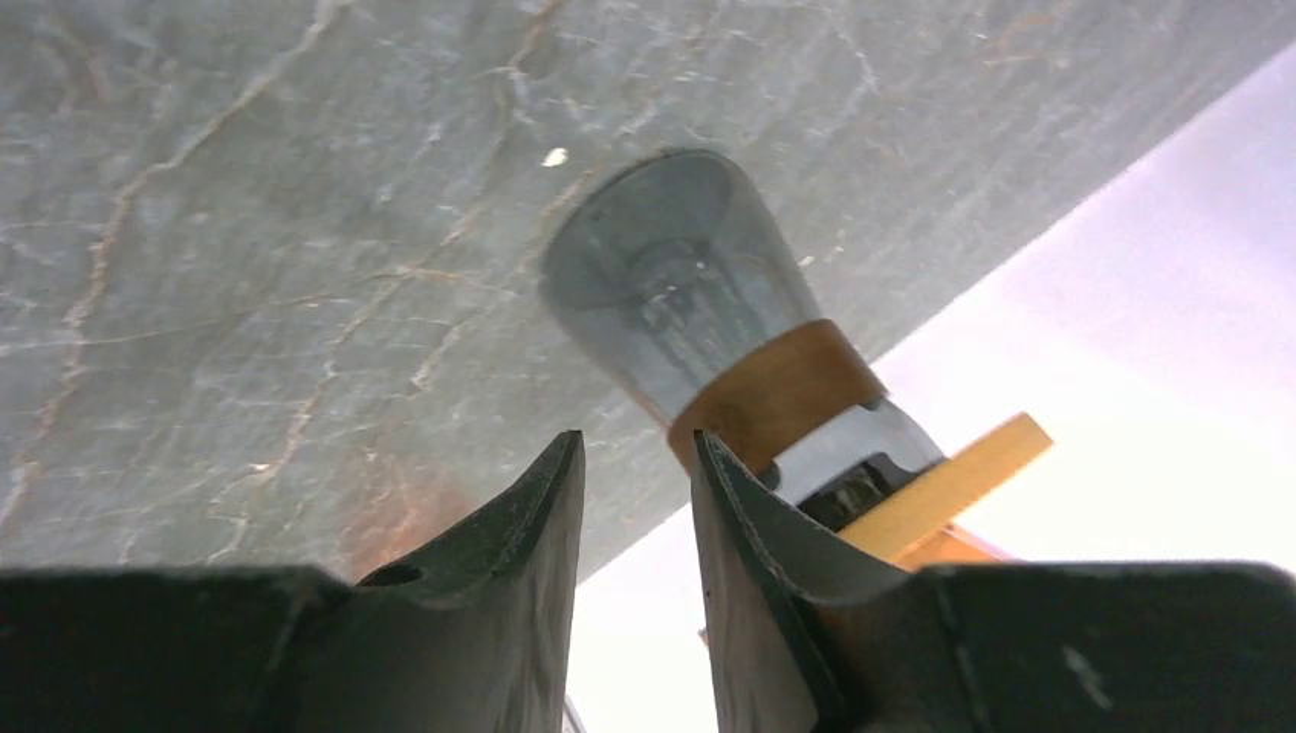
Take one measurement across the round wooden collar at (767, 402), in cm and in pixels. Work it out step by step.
True size: about 2.9 cm
Edges: (741, 360), (793, 443)
Size in pixels = sqrt((793 - 741)^2 + (443 - 360)^2) = 98 px
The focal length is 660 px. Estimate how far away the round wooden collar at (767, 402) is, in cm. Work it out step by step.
Distance = focal length * true size / size in pixels = 660 * 2.9 / 98 = 19.5 cm
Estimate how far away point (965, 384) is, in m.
0.649
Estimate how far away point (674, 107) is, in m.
0.206
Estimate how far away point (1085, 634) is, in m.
0.032
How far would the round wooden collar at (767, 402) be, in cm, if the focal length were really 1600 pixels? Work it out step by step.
Distance = focal length * true size / size in pixels = 1600 * 2.9 / 98 = 47.3 cm
